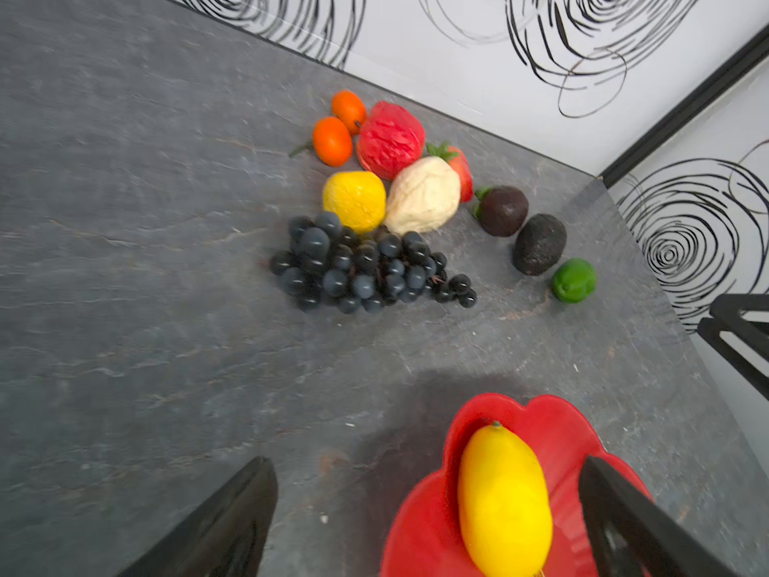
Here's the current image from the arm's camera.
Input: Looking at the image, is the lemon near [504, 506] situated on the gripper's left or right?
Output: right
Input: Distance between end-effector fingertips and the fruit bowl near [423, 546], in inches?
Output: approximately 6.2 inches
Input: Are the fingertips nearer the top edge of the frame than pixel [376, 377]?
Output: no
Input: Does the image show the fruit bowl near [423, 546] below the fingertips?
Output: yes
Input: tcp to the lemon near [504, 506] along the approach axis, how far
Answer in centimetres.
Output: approximately 6.4 centimetres
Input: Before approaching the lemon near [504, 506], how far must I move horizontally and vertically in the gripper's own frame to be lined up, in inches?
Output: right by 1.8 inches and down by 4.9 inches
